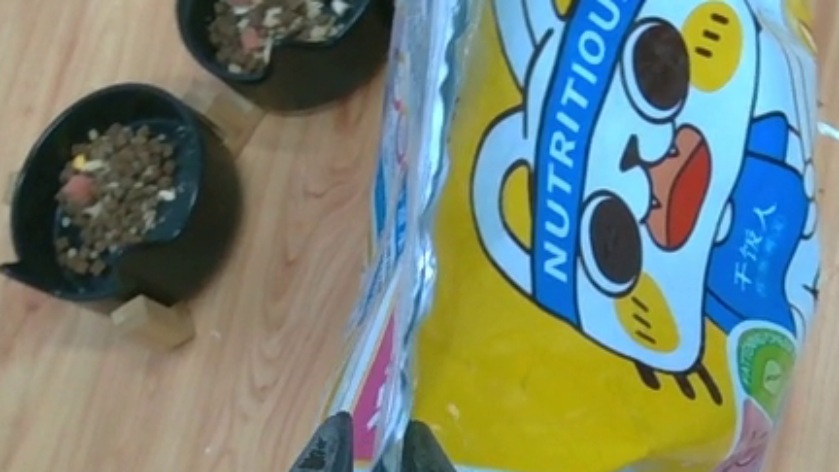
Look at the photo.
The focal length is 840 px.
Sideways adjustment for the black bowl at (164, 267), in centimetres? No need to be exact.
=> left 11 centimetres
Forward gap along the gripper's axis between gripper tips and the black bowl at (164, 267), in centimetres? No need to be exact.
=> 22 centimetres
